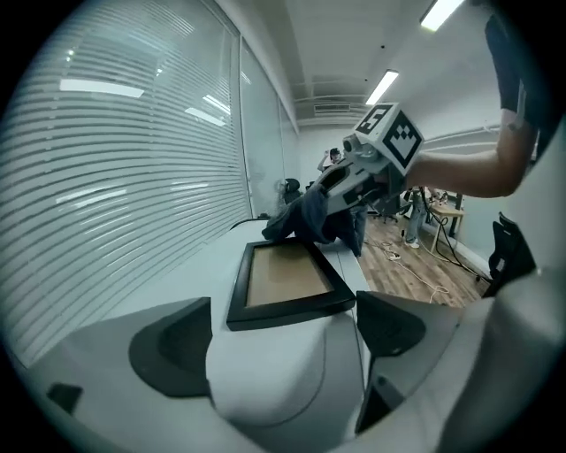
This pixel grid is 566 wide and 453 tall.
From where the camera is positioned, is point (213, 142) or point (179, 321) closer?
point (179, 321)

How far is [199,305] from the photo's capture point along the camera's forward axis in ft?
0.24

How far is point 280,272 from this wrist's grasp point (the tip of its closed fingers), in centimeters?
4.6

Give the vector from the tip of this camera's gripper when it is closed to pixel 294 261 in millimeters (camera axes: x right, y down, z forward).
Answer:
(6, -8, 64)

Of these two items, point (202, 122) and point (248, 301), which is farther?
point (202, 122)

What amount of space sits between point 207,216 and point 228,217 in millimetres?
144

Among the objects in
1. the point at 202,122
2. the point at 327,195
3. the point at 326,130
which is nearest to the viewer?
the point at 327,195

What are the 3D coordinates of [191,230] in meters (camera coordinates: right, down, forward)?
(-0.327, 0.009, 0.413)

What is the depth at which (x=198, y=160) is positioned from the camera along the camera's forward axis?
43.8 centimetres

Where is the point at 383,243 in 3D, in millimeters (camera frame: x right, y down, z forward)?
(1519, 245, 1766)

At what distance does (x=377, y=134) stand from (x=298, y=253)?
0.18 metres

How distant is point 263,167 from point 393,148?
3.493 feet

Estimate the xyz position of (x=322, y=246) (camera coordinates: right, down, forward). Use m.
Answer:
(0.065, 0.032, 0.223)

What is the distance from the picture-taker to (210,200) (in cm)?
51.3

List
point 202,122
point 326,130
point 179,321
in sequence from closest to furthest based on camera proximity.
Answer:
point 179,321 → point 202,122 → point 326,130

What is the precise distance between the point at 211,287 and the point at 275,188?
1251 mm

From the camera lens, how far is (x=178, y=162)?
0.35 meters

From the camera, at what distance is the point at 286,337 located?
84 millimetres

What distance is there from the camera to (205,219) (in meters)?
0.48

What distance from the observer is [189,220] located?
0.41 m

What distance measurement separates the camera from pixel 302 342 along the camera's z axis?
78mm

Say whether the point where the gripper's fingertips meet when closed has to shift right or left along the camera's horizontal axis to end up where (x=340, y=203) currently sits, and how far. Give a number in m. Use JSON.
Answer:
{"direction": "right", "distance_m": 0.067}

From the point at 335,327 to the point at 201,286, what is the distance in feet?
0.55

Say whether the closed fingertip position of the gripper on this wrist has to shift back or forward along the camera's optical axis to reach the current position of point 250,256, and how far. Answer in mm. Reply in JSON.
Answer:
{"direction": "forward", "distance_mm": 84}

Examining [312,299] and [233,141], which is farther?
[233,141]

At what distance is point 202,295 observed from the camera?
0.14m

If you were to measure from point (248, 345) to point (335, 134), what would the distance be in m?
3.45
